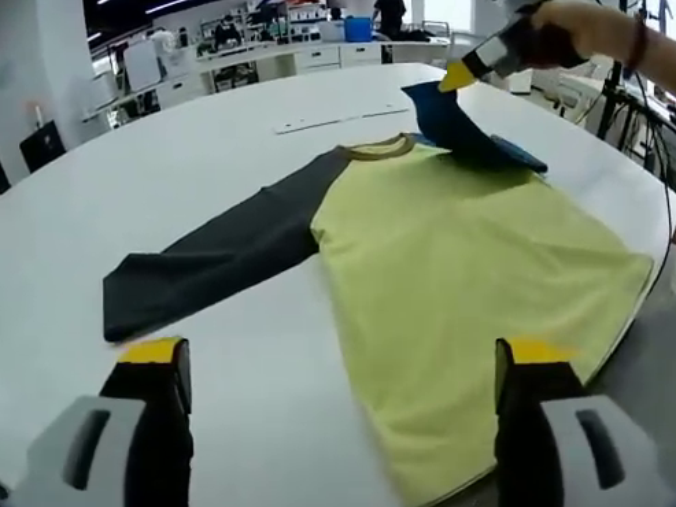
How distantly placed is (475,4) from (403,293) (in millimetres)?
4862

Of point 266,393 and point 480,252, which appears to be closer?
point 266,393

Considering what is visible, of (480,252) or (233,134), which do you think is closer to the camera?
(480,252)

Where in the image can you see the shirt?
(464, 269)

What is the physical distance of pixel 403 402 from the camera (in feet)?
0.562

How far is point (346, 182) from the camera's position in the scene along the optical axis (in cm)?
36.2

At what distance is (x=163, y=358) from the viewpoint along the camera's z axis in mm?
84

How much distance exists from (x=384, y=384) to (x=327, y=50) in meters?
2.495

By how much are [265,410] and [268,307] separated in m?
0.093

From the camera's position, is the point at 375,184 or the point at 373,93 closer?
the point at 375,184

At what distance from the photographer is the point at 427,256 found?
26.4cm

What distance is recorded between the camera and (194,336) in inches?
8.89

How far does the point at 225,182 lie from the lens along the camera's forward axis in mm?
415

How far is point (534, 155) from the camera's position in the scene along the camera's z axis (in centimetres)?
40.0

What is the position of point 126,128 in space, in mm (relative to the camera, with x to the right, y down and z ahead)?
(-778, -433, 776)

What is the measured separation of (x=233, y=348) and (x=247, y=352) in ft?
0.042

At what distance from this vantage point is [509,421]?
0.069 m

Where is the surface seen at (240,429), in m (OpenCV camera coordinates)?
(-0.067, 0.125, 0.168)
